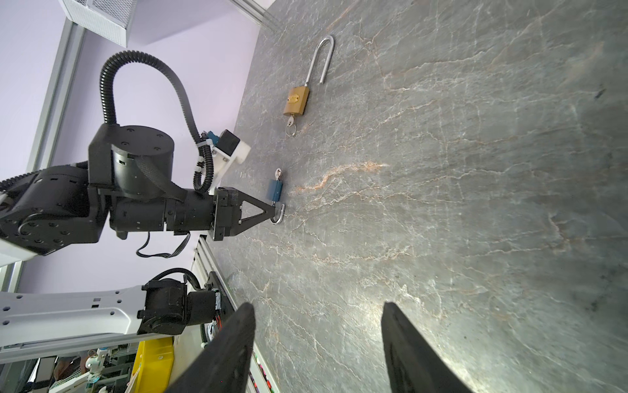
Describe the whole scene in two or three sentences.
A tilted wrist-camera view shows a grey, marble-patterned tabletop with a brass padlock and a smaller blue padlock on it, each with a key. A black robot arm with a gripper reaches in from the left near the blue padlock, and two dark gripper fingers show at the bottom edge. Pale lilac walls, metal framing and a yellow object are visible beyond the table.

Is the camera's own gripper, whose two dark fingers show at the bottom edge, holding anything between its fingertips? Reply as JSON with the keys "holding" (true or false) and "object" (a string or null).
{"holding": false, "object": null}

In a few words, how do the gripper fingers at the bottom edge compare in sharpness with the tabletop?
Fingers blurrier, tabletop sharper

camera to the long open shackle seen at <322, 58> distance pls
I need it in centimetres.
38 cm

